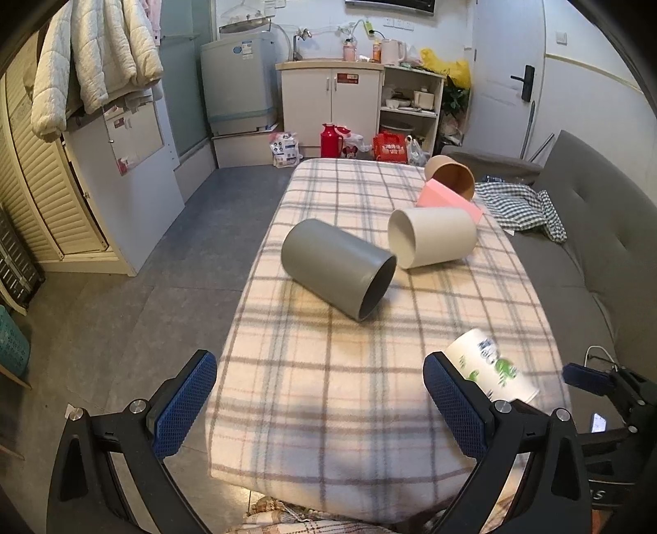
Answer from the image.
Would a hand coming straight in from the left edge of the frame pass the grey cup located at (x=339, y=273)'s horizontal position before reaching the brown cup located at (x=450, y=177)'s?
Yes

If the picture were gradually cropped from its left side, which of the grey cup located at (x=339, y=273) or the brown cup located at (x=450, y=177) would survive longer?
The brown cup

